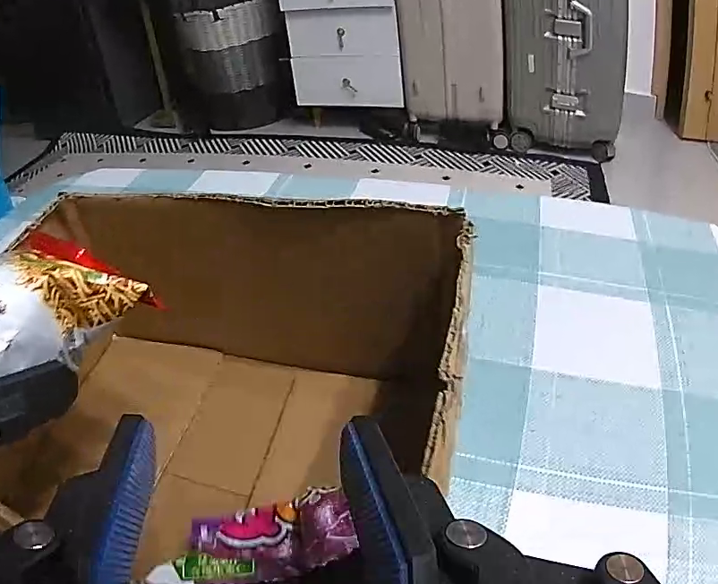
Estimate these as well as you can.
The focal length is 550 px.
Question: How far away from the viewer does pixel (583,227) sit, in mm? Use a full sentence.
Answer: The distance between the lens and pixel (583,227) is 383 mm.

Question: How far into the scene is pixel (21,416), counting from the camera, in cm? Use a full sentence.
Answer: In camera coordinates, pixel (21,416) has a depth of 12.1 cm.

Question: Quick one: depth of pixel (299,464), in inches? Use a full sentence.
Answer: The distance between the lens and pixel (299,464) is 9.0 in.

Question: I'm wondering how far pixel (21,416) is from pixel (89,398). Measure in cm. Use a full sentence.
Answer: Pixel (89,398) and pixel (21,416) are 14.8 cm apart.

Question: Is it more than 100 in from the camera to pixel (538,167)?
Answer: No

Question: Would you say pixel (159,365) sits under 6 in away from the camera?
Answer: No

